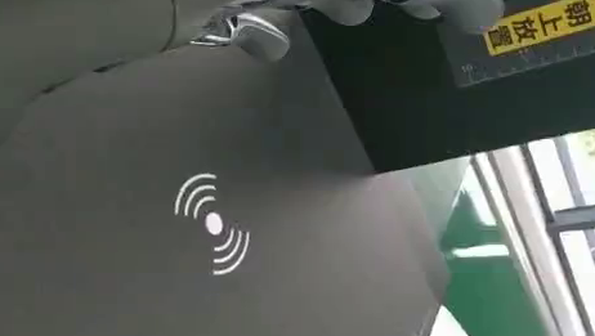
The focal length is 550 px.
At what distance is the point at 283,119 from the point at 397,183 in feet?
0.48

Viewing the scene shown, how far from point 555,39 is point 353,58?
0.14 meters

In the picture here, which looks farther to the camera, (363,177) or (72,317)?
(363,177)

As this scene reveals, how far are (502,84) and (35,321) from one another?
293 millimetres

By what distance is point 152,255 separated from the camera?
0.27 meters

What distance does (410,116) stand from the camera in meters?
0.40

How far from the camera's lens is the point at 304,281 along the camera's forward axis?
1.167 feet

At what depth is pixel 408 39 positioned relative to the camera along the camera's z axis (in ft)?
1.23

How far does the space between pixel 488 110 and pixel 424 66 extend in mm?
54

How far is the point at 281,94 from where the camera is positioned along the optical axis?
1.235ft

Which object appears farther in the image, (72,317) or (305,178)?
(305,178)

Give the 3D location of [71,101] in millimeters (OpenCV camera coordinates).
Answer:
(-99, -30, 258)

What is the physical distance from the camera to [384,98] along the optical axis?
40.7 centimetres

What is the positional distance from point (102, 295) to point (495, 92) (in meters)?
0.27

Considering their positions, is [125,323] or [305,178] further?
[305,178]

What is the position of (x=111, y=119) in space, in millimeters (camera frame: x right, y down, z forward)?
(-87, -23, 272)

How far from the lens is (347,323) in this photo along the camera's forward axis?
380mm

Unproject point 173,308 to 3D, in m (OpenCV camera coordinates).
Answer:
(-0.058, 0.066, 0.272)

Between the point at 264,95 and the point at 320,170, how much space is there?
68 millimetres

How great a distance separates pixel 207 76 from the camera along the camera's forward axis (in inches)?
12.93

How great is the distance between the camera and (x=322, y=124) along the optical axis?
0.41 meters
